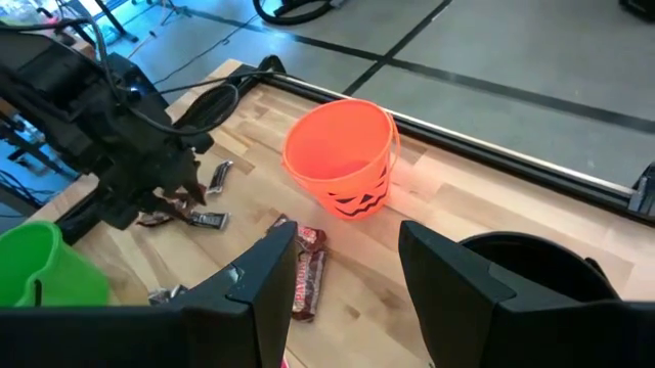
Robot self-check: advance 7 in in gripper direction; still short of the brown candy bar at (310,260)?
Yes.
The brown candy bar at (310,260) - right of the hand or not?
No.
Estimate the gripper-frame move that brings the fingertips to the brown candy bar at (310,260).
Left: 1.3 in; down: 7.8 in; forward: 11.3 in.
